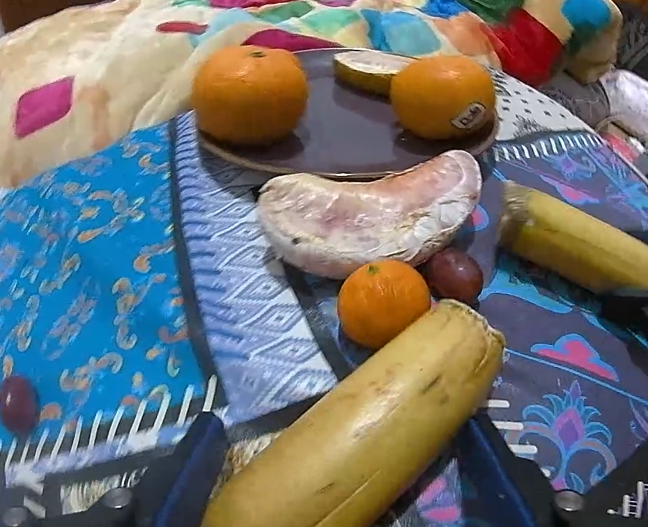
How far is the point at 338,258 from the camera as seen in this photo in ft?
0.498

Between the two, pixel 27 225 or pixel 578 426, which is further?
pixel 27 225

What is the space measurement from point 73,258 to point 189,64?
0.319 metres

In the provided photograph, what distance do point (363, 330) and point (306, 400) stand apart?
3.1cm

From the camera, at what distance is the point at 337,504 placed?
0.082 meters

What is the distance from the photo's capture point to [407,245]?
15.3 cm

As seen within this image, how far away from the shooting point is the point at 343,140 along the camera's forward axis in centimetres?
22.9

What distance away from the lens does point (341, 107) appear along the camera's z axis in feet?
0.845

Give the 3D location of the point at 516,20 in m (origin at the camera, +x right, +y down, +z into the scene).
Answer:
(0.321, -0.441, 0.533)

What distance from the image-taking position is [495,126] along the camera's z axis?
21.2 cm

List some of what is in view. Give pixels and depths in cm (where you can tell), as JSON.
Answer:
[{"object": "bunched multicolour blanket", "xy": [408, 2]}, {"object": "pomelo segment", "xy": [370, 220], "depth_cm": 15.8}, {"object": "dark grape", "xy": [453, 274], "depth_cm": 14.8}, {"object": "dark round plate", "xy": [344, 142], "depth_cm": 22.8}]

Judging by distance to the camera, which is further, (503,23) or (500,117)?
(503,23)

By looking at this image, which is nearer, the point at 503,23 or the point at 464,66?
the point at 464,66

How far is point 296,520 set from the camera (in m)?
0.079

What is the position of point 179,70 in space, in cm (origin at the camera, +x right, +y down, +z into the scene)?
(-17.3, -23.7, 41.0)

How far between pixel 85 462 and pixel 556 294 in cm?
21.1

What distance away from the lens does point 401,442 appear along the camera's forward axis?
9.1 cm

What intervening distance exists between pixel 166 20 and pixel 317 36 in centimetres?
28.3
